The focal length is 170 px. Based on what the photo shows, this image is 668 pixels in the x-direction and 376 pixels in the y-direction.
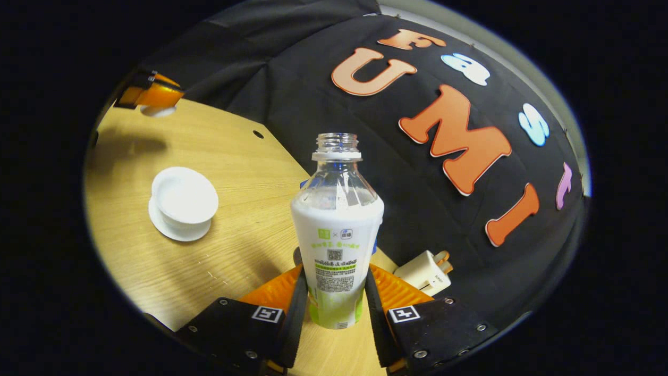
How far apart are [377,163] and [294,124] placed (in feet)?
1.128

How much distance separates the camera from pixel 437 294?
447 mm

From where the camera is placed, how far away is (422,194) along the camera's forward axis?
1.508 ft

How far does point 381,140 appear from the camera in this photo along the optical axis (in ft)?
1.601

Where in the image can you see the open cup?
(183, 197)

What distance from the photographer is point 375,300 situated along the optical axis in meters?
0.080

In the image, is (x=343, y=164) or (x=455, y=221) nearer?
(x=343, y=164)

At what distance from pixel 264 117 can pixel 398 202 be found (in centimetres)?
62.8

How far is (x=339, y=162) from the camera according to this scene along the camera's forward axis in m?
0.093

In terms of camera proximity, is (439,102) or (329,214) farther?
(439,102)

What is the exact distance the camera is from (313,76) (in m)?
0.519

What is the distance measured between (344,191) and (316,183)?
0.054 ft

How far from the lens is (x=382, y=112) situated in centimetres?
47.4

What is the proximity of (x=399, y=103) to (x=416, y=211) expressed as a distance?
39.0 centimetres

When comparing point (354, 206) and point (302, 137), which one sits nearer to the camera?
point (354, 206)

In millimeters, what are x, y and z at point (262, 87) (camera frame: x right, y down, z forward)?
(-299, -478, 545)

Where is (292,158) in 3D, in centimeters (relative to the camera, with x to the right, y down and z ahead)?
(-15.4, -12.6, 61.0)

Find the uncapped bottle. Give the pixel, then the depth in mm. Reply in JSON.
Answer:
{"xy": [336, 230], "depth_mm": 81}

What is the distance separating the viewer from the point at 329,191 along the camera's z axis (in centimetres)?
8.9
